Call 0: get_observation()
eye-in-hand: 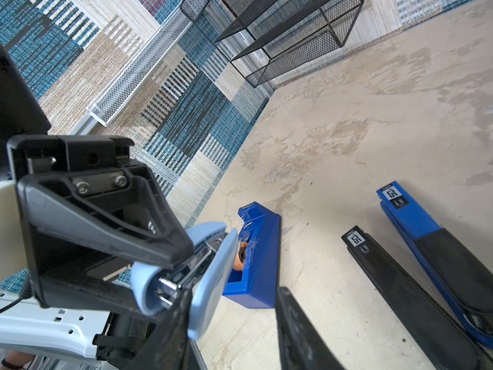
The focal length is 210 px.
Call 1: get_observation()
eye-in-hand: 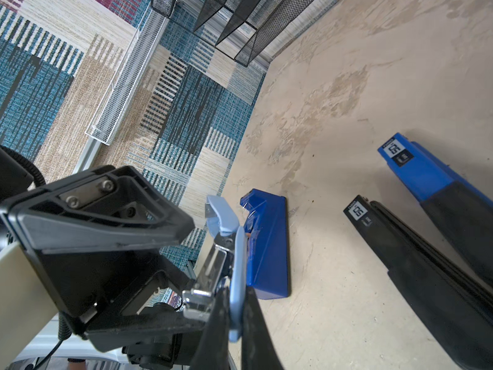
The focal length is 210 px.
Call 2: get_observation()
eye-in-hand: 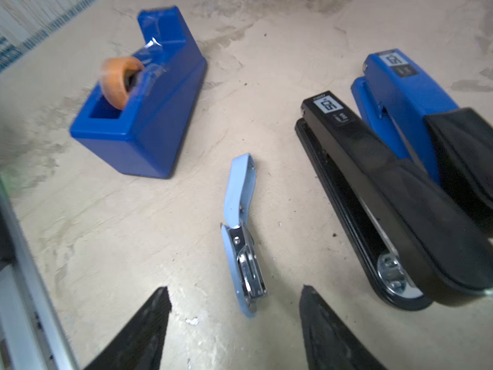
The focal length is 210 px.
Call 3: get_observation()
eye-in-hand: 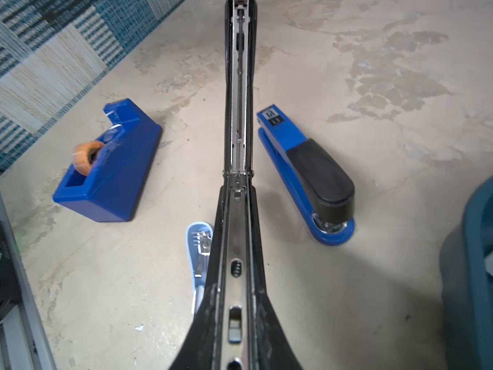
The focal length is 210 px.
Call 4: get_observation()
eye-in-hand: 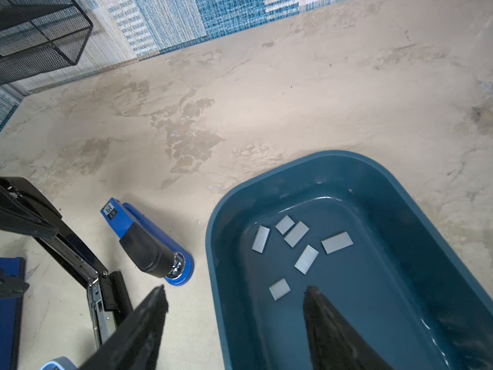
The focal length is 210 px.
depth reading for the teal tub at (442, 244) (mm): 146
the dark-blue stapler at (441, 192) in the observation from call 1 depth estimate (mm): 150
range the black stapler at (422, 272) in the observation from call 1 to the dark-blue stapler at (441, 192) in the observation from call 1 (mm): 53
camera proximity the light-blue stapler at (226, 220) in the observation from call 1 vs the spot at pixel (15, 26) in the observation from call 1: light-blue stapler at (226, 220) in the observation from call 1
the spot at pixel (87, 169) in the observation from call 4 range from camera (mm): 368
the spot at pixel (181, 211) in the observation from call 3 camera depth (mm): 246
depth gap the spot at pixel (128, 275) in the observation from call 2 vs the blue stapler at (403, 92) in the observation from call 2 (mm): 24
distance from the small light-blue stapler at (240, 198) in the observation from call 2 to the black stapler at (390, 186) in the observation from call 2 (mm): 93
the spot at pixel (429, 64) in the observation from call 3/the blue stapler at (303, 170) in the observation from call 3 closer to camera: blue stapler at (303, 170) in the observation from call 3
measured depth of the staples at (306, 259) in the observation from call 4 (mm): 213
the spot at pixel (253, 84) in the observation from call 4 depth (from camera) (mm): 357
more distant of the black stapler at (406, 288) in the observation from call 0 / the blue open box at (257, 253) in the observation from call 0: blue open box
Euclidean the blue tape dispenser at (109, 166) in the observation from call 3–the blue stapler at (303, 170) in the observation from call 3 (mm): 216
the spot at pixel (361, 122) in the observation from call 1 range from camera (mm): 297
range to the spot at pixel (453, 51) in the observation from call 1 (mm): 229
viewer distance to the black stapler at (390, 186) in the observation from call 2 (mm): 113
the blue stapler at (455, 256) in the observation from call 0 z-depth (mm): 172
